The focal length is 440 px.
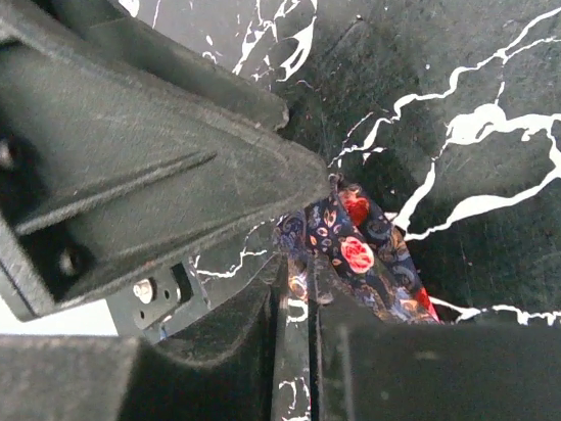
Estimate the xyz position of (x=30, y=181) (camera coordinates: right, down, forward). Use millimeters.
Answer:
(-61, -7, 113)

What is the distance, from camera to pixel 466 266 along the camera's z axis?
15.7cm

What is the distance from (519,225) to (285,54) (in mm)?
126

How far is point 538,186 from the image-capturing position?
13.7 centimetres

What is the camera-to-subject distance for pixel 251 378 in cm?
7.9

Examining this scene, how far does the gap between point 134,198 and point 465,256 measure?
11.4 centimetres

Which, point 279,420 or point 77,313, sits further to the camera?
point 77,313

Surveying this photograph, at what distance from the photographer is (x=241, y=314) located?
0.093 m

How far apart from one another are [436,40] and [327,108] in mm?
54

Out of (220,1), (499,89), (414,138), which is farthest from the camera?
(220,1)

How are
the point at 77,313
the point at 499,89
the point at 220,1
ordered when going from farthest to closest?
the point at 77,313 > the point at 220,1 > the point at 499,89

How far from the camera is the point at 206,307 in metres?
0.279

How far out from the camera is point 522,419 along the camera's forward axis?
0.092 ft

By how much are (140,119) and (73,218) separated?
0.032 m

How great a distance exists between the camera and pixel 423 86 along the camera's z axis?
160mm

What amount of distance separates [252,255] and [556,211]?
14.8 centimetres

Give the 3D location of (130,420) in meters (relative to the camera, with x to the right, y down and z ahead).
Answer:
(-0.012, 0.017, 0.037)

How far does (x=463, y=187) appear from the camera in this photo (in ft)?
0.506

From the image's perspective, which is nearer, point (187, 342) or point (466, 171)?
point (187, 342)

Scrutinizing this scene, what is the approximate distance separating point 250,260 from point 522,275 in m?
0.137

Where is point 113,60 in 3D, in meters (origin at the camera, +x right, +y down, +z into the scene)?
(-0.038, -0.035, 0.106)

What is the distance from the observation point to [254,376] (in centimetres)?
8.3

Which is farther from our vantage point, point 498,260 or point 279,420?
point 279,420
